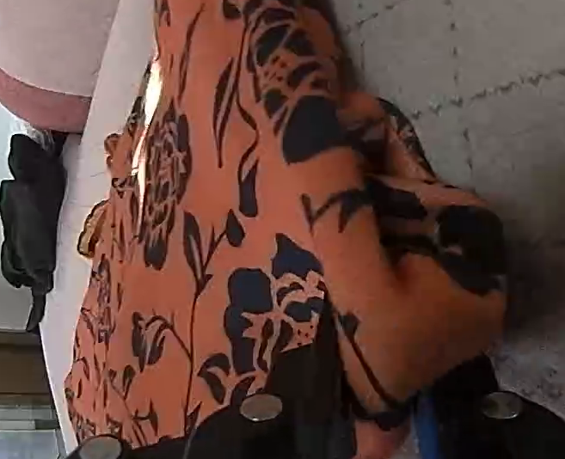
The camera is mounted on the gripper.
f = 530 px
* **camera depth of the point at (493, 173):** 4.1 inches
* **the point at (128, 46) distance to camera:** 19.4 inches
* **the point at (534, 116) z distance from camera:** 3.7 inches
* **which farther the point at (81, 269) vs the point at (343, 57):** The point at (81, 269)
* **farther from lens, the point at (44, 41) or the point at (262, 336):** The point at (44, 41)
